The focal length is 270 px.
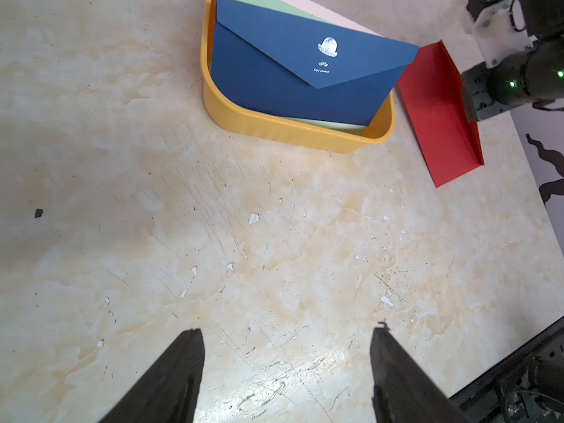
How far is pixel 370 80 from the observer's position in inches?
11.69

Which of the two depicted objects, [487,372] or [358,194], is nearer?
[358,194]

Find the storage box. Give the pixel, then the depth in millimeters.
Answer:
(288, 132), 294 millimeters

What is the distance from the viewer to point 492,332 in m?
0.431

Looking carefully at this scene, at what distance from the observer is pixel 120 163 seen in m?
0.258

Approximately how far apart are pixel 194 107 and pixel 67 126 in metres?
0.121

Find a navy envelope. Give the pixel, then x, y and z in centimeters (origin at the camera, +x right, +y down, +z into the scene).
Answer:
(292, 78), at (1.2, -13.2, 27.2)

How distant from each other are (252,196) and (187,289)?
0.114m

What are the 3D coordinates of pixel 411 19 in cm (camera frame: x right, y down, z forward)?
(26.5, -37.0, 52.2)

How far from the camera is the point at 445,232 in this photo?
1.422 feet

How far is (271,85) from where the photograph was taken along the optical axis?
10.87 inches

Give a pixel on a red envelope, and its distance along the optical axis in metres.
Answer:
(437, 124), 0.442 metres

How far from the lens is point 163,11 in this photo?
0.303 metres

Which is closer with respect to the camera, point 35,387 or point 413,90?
point 35,387

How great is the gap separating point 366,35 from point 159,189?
10.05 inches

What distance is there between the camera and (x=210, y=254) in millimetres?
278

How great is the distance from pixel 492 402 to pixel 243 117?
1.638ft

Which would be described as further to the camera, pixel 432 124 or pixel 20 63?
pixel 432 124

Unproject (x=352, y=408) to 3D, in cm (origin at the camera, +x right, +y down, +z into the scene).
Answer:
(7.9, 20.5, 31.1)

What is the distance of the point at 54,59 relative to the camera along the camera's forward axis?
9.79 inches
